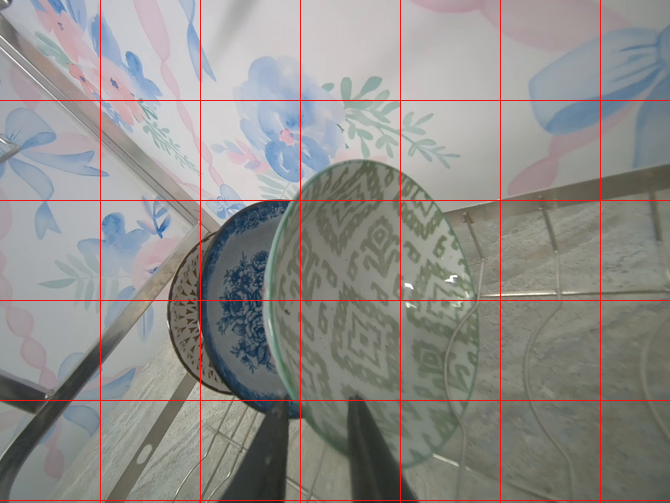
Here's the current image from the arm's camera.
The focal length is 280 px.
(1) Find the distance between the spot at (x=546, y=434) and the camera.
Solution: 14.4 cm
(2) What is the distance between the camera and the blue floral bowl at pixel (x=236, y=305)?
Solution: 17.2 cm
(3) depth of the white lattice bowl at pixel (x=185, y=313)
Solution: 17.7 cm
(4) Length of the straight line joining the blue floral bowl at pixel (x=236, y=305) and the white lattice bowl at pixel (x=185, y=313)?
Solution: 3.7 cm
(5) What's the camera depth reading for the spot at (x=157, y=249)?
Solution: 59.3 cm
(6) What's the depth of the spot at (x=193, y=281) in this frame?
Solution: 18.5 cm
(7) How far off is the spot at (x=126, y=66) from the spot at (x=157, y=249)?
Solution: 33.1 cm
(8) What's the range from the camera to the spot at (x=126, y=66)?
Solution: 38.2 cm
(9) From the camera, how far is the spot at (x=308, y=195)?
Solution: 11.1 cm
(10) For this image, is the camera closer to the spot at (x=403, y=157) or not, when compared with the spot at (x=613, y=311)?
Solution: no
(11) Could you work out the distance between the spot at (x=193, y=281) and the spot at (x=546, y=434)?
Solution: 21.4 cm
